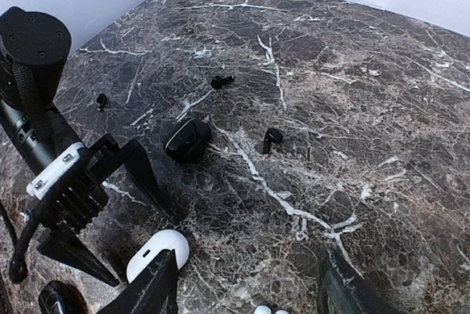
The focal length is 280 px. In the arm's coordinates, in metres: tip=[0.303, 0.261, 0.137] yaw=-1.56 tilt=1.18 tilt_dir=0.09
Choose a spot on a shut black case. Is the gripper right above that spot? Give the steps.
Shut black case: at (188, 139)
Spot straight below the gripper: (281, 296)
Gap right in the picture ≈ -0.085 m
Gap up in the picture ≈ 0.156 m
Picture right, in the arm's axes = (cos(yaw), sin(yaw)) = (cos(-1.56), sin(-1.56)) = (0.011, -1.000)
Picture up, in the arm's axes = (-sin(yaw), cos(yaw)) = (1.000, 0.011)
Move = gap right * picture right + gap up * picture up = -0.085 * (0.011, -1.000) + 0.156 * (1.000, 0.011) = (0.155, 0.087) m
Target = tip + move = (0.303, 0.261) + (0.155, 0.087) = (0.458, 0.348) m
Length of the move = sqrt(0.155^2 + 0.087^2) = 0.178 m
Lined up (within 0.02 m)? 0.178 >= 0.02, so no
